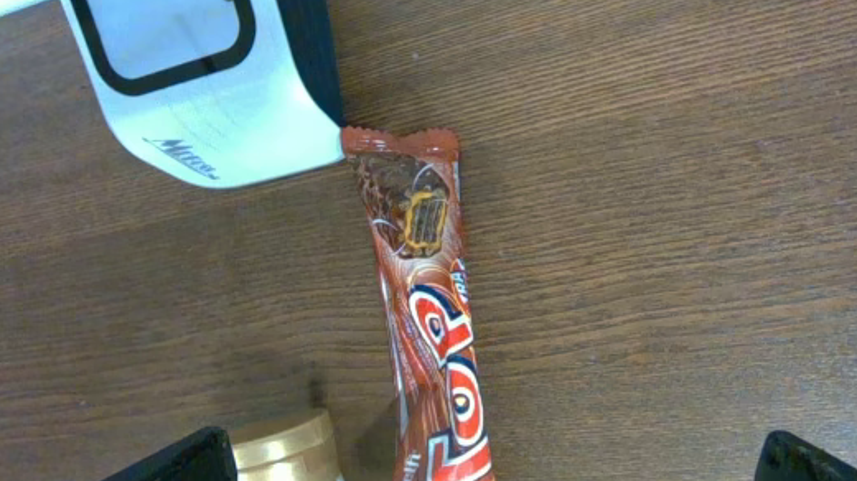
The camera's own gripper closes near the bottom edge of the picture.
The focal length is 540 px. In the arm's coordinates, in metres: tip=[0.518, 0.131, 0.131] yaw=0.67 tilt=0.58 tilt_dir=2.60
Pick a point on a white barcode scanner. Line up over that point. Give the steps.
White barcode scanner: pixel (203, 40)
Spot straight below the gripper: (567, 380)
Error right in the image ≈ -0.133 m
Error up in the image ≈ 0.133 m
Image right, in the arm's axes = (cos(yaw), sin(yaw)) = (cos(0.67), sin(0.67)) = (0.784, 0.621)
Image up, in the arm's axes = (-sin(yaw), cos(yaw)) = (-0.621, 0.784)
Move = error right × image right + error up × image up = -0.133 × (0.784, 0.621) + 0.133 × (-0.621, 0.784) = (-0.187, 0.022) m
New position = tip + move = (0.518, 0.131) + (-0.187, 0.022) = (0.331, 0.153) m
Distance to move = √((-0.187)² + 0.022²) = 0.188 m
Lined up already (within 0.02 m)? 0.188 ≥ 0.02, so no
